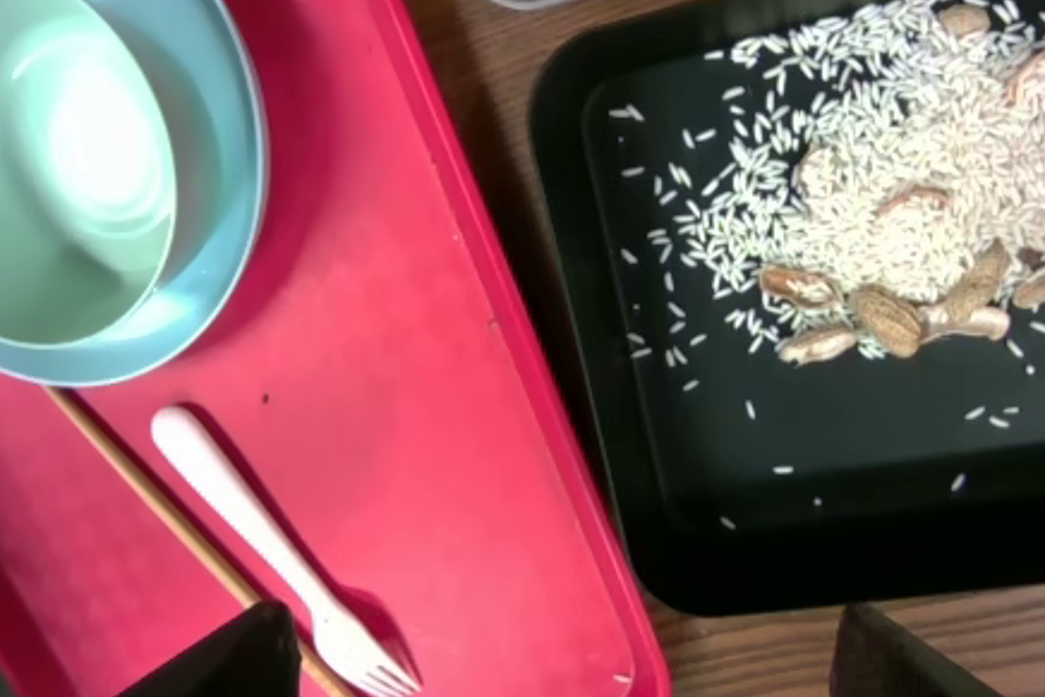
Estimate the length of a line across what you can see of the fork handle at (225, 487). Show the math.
Actual size ≈ 10.4 cm
Endpoints: (158, 413), (332, 605)
Apparent size = √((332 - 158)² + (605 - 413)²) = 259 px
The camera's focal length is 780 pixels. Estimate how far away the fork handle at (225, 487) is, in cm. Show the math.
Depth = focal length · actual size / apparent size = 780 · 10.4 / 259 = 31.3 cm
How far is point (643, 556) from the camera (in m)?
0.265
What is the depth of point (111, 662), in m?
0.359
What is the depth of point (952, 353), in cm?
25.5
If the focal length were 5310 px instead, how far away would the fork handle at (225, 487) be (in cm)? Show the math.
Depth = focal length · actual size / apparent size = 5310 · 10.4 / 259 = 213.2 cm
